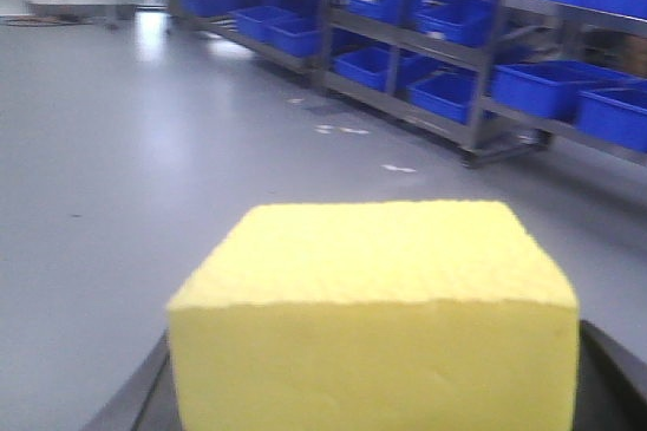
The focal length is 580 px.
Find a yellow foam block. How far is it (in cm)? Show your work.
Location: (374, 354)
Endpoints: (171, 353), (577, 353)
Apparent size = 577 - 171 = 406 px
True size ≈ 5.7 cm
Distance = focal length * true size / apparent size = 580 * 5.7 / 406 = 8.1 cm
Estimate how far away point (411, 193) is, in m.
2.50
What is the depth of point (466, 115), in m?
2.92
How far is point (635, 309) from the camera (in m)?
1.89
